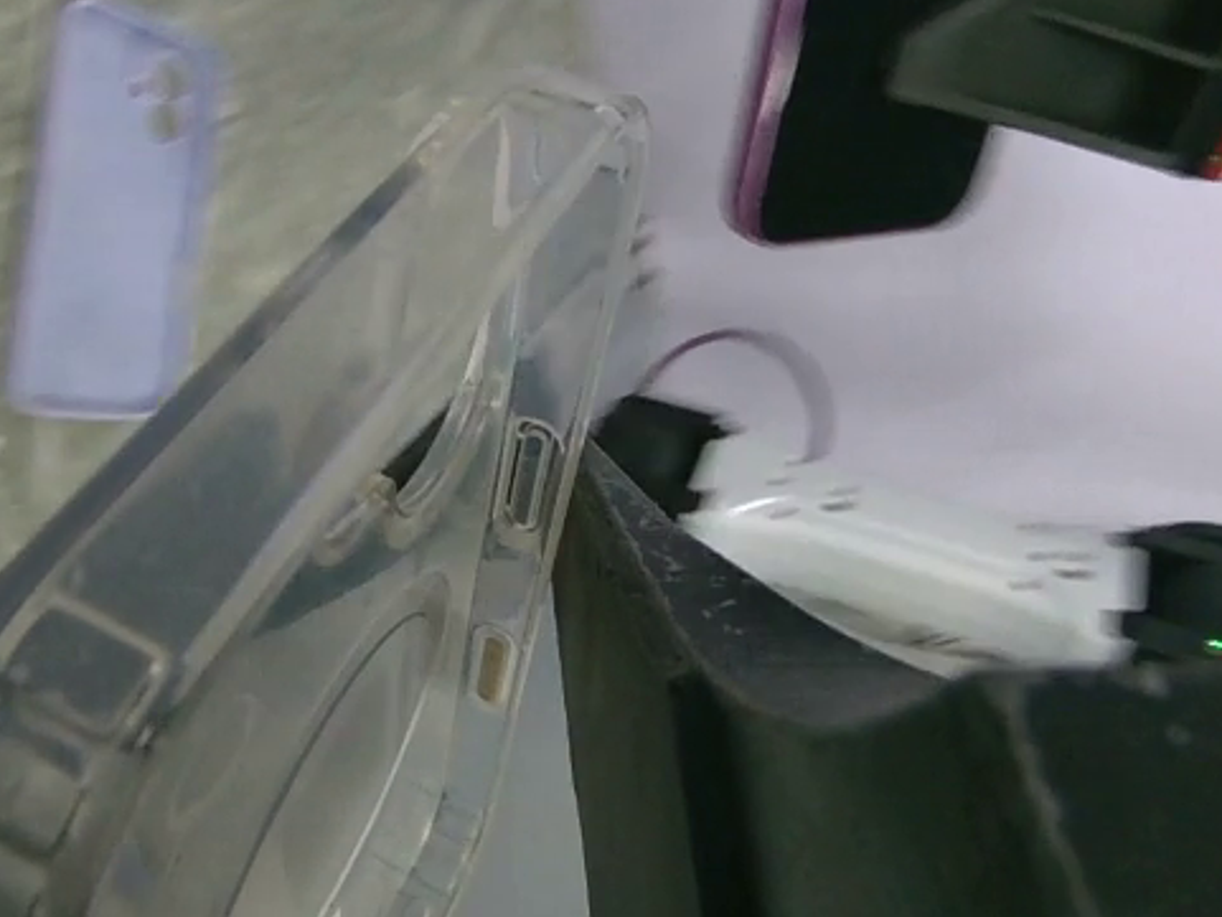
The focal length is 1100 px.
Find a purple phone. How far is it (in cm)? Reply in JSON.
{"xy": [107, 290], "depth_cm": 41.7}
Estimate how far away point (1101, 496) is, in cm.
75.0
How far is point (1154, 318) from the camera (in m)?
0.682
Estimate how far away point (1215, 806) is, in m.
0.031
